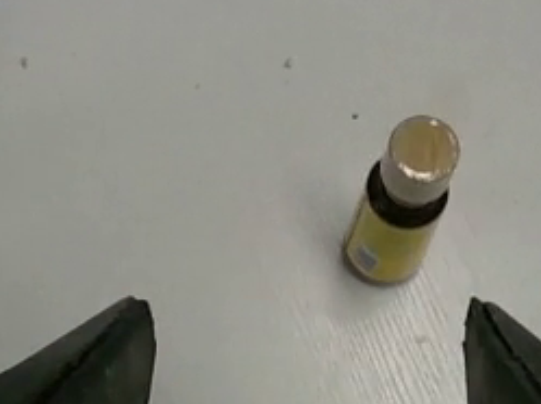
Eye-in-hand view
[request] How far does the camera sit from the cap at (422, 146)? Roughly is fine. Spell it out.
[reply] thirteen inches
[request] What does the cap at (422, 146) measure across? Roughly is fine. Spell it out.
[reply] one inch
